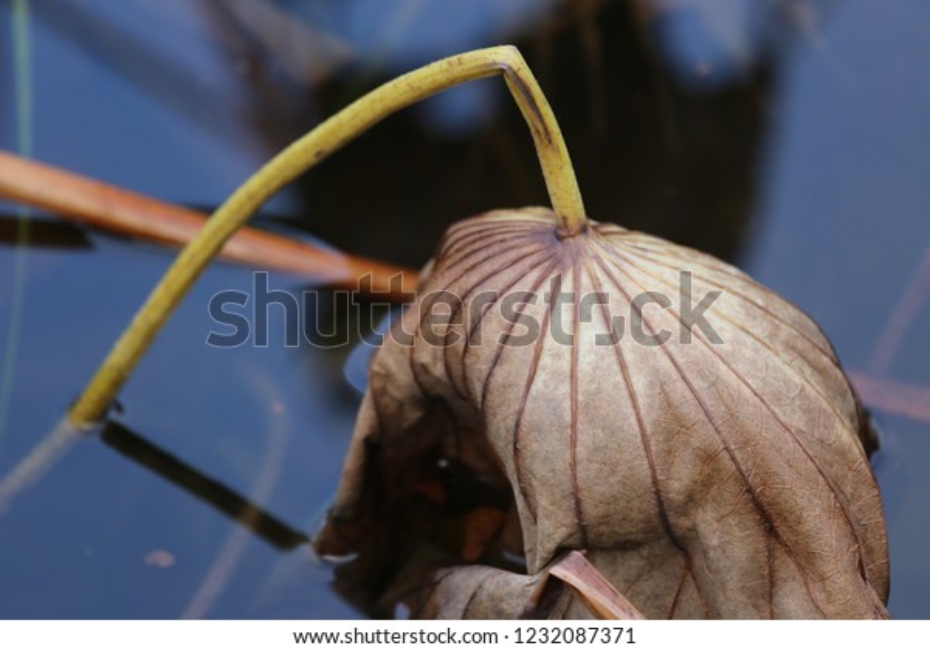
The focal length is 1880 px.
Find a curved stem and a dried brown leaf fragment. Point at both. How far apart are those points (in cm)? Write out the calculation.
Curved stem: at (306, 161), depth ≈ 63.3 cm
Dried brown leaf fragment: at (619, 427), depth ≈ 59.5 cm
Offset in the image plane ≈ 13.5 cm
Depth offset = 63.3 - 59.5 = 3.8 cm
Total distance = √(offset in the image plane² + depth offset²) = √(13.5² + 3.8²) = 14.0 cm
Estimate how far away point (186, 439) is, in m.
0.75
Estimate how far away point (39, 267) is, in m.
0.80
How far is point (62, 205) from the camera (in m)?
0.80
